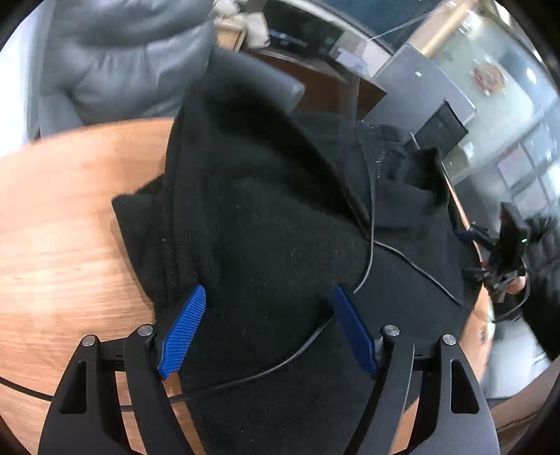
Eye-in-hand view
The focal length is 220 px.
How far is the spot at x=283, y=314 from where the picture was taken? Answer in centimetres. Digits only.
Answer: 12.6
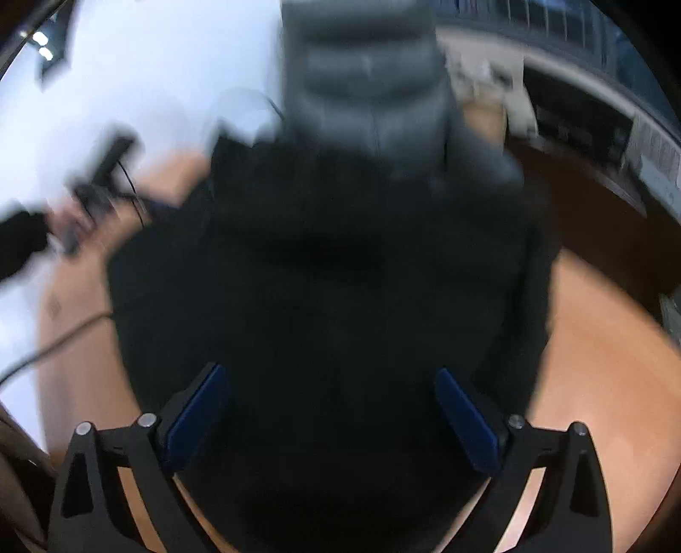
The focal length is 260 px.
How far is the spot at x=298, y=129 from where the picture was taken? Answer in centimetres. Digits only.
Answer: 81.5
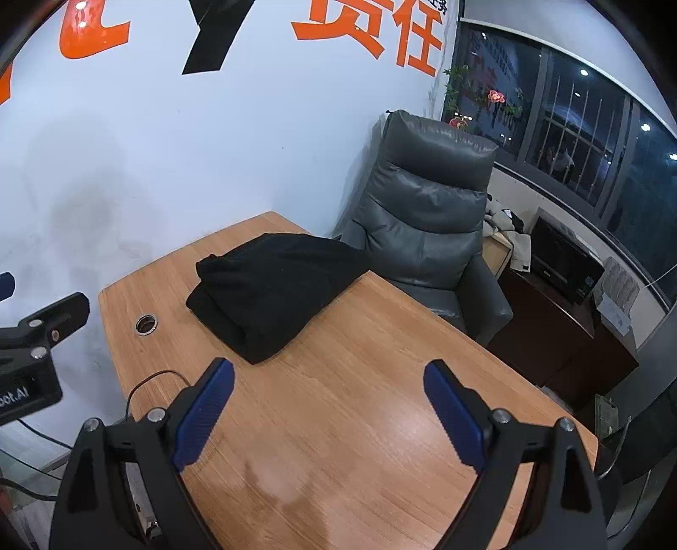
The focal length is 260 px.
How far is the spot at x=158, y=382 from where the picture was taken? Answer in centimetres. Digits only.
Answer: 39.1
